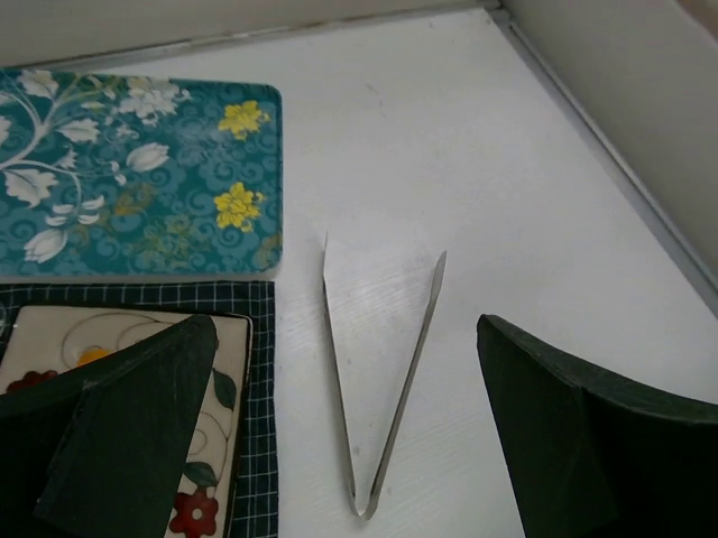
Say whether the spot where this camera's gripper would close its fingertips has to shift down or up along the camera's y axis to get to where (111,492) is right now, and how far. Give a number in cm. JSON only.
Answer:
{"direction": "down", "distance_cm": 2.8}

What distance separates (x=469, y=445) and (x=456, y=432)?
18mm

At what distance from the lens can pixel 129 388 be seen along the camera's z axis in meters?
0.095

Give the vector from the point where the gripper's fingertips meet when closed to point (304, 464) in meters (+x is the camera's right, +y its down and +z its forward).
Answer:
(-0.046, 0.155, 0.246)

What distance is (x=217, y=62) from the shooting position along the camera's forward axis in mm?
583

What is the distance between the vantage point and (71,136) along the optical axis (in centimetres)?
49.5

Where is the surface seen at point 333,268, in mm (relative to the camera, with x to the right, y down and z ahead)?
(-31, -7, 483)

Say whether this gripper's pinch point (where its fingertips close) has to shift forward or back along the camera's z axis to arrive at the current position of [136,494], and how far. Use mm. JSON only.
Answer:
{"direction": "back", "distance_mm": 52}

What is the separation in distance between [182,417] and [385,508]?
0.326 meters

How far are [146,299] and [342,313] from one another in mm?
193

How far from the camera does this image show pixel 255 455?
388mm

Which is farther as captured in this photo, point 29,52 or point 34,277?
point 29,52

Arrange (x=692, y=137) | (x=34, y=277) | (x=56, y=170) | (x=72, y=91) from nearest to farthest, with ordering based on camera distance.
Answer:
(x=34, y=277)
(x=56, y=170)
(x=72, y=91)
(x=692, y=137)

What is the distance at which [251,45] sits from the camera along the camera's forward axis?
0.607 m

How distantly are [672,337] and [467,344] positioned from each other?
0.859 feet

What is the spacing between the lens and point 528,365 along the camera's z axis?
105 mm

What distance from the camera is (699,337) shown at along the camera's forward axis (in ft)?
1.723

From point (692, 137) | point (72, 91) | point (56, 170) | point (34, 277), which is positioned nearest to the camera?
point (34, 277)

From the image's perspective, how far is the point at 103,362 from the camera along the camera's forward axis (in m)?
0.099

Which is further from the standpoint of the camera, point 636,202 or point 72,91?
point 636,202

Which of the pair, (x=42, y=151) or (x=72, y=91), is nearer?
(x=42, y=151)

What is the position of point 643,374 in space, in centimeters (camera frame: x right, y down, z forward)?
(31.7, 11.2, 49.0)

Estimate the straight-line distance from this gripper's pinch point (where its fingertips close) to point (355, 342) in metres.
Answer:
0.307

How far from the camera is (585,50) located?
0.660 metres

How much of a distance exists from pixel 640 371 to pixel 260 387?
417mm

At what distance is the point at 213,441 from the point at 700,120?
0.679 meters

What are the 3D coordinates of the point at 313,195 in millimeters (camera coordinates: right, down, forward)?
(-57, -94, 518)
